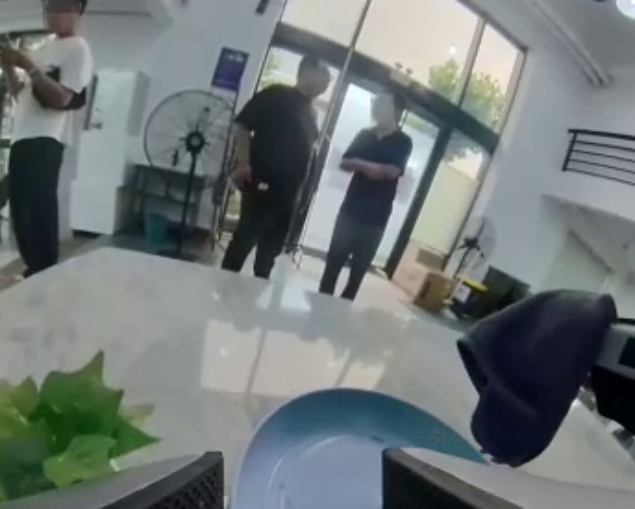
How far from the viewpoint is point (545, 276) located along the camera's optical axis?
4.80 metres

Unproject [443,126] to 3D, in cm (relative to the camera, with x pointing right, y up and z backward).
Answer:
(174.4, 183.1, -374.9)

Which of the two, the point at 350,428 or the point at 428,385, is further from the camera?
the point at 428,385

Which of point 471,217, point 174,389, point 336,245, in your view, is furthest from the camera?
point 471,217

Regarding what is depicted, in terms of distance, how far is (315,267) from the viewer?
137.51 inches

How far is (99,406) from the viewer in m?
0.10

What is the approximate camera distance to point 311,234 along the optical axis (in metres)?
3.83

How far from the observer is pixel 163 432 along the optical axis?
0.17 metres

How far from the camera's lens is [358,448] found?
0.21m

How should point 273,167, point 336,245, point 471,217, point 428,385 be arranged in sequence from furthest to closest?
point 471,217, point 336,245, point 273,167, point 428,385

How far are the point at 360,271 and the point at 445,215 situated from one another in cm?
277.0

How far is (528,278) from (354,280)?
452.2 centimetres

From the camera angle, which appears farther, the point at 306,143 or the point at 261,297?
the point at 306,143

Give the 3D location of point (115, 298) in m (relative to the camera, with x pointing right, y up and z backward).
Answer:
(-0.275, -0.050, -0.325)

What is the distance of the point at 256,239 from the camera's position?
1.81 m

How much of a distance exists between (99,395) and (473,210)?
15.959 feet

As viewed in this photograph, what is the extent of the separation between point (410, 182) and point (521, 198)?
1.98m

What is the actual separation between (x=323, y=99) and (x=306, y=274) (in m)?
2.14

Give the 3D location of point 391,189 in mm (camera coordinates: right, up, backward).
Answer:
(502, 450, -1922)

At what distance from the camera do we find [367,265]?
209.8 cm

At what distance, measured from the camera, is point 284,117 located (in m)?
1.54

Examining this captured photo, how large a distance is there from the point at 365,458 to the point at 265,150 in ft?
5.30

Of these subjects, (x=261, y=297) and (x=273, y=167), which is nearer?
(x=261, y=297)
